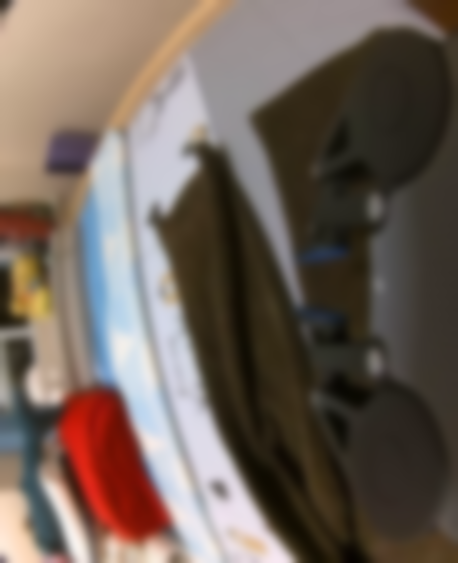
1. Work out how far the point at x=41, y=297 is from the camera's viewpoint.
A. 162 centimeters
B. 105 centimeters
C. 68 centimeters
B. 105 centimeters
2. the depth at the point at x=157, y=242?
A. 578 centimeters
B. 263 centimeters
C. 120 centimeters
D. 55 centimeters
D. 55 centimeters
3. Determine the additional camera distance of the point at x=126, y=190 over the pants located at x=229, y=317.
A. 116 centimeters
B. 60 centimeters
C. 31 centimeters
C. 31 centimeters
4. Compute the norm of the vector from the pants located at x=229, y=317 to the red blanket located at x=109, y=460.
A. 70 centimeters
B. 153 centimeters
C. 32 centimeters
A. 70 centimeters
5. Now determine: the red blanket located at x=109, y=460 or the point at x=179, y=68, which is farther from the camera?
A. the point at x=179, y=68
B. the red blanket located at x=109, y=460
B. the red blanket located at x=109, y=460
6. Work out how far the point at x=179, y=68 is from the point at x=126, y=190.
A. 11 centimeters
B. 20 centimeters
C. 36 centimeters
C. 36 centimeters
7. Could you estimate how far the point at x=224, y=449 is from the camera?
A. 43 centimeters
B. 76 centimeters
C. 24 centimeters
A. 43 centimeters
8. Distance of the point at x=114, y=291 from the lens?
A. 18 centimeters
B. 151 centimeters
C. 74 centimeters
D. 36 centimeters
C. 74 centimeters
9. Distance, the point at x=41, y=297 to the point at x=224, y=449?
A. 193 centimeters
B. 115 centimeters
B. 115 centimeters
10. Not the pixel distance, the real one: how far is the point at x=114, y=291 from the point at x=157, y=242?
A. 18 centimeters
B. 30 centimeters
B. 30 centimeters
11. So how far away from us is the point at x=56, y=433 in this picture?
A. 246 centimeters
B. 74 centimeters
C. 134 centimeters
B. 74 centimeters
